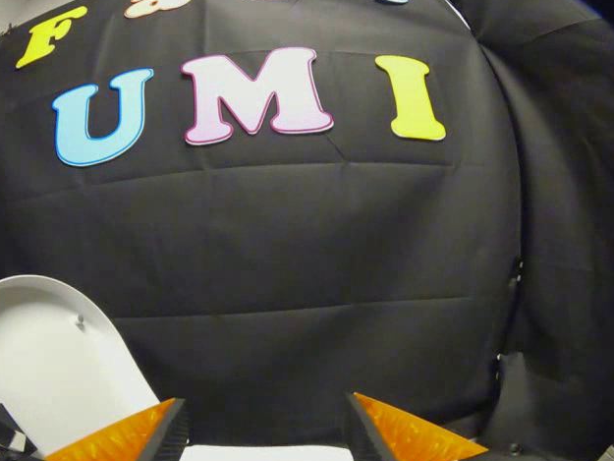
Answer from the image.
Along the viewing direction, how far away is pixel (381, 279)? Answer in centimeters. Reply in plain English. Along the camera's viewing axis, pixel (381, 279) is 76.1 cm out.
In this picture, how far from the camera is pixel (364, 357)? Answer in centimeters. Reply in plain English. From the lens, pixel (364, 357) is about 75.3 cm away.
Pixel (207, 76): more than 40 cm from the lens or not? (Y/N) Y
How far apart, point to point, are pixel (121, 199) and pixel (228, 235)? Answer in centimeters. Reply in plain English. As the crow flies, pixel (121, 199) to pixel (228, 235) is 29.0 cm.
Range to pixel (228, 235)? Answer in centimeters. Reply in plain English. The distance from the camera to pixel (228, 235) is 71.9 cm.
Estimate depth: pixel (121, 199). Answer in centimeters. Reply in plain English. Pixel (121, 199) appears at a camera distance of 68.8 cm.
Camera-to-pixel (266, 40) range? Answer in centimeters. Reply in plain English. The camera's distance to pixel (266, 40) comes out to 74.2 cm.
How far from the camera would you say pixel (147, 316) is? Answer in centimeters. Reply in plain English. Seen from the camera, pixel (147, 316) lies at a depth of 68.7 cm.
